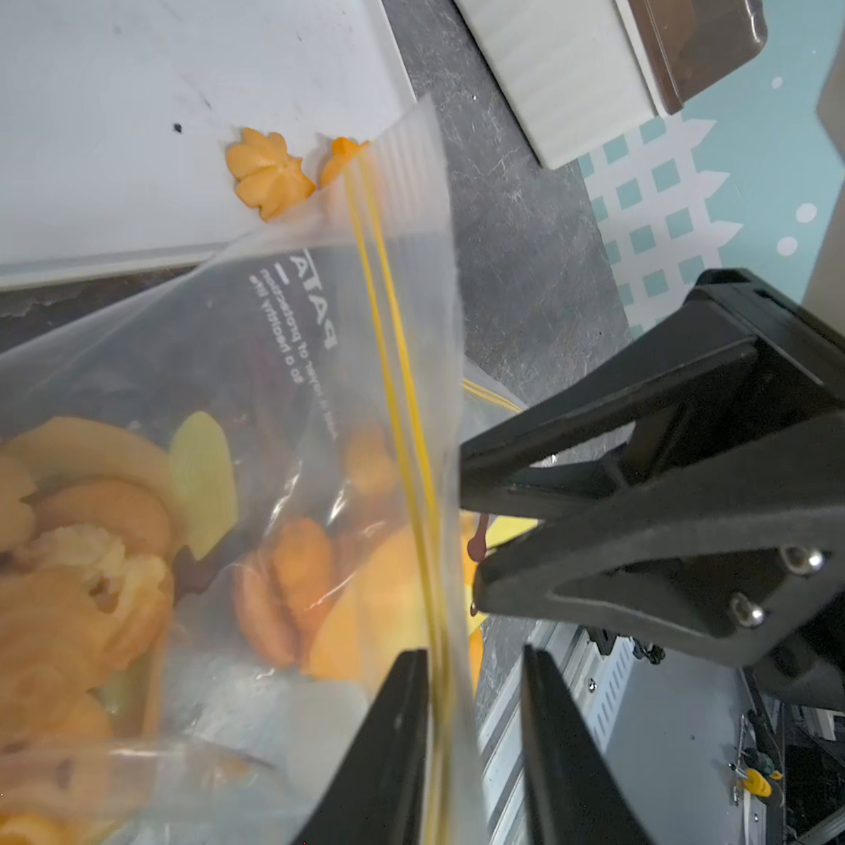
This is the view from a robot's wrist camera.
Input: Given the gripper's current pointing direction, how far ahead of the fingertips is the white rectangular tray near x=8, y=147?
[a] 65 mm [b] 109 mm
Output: b
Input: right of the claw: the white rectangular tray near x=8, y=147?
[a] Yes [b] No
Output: b
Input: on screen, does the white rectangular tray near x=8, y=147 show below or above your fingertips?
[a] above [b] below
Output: a
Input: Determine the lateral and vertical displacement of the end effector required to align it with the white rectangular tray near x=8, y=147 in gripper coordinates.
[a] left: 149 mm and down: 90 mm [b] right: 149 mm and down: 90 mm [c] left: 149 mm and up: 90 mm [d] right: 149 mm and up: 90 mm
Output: c
